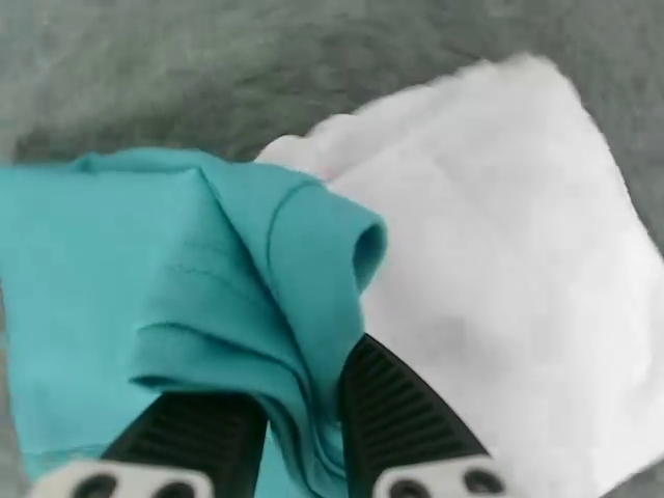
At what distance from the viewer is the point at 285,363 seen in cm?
10.8

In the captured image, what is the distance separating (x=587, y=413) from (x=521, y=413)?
25 mm

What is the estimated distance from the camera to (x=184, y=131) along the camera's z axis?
182mm

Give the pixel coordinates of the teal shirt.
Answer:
(156, 270)

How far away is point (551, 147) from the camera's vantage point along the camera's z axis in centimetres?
17.3

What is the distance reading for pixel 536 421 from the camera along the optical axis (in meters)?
0.181

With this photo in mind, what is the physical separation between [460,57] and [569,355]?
119 mm

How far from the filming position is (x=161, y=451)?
0.265 feet

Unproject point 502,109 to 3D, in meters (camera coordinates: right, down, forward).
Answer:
(0.065, -0.050, 0.174)

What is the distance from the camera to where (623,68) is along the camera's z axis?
170mm

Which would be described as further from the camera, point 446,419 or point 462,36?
point 462,36

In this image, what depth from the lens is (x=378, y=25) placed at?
0.174 metres

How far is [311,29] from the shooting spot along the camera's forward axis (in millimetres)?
175

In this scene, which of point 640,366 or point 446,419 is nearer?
point 446,419

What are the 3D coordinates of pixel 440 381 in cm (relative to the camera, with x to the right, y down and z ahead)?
(4.1, 4.9, 17.0)

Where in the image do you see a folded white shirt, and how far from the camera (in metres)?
(488, 239), 0.178 metres

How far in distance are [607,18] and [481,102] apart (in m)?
0.052

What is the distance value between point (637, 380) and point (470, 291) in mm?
73
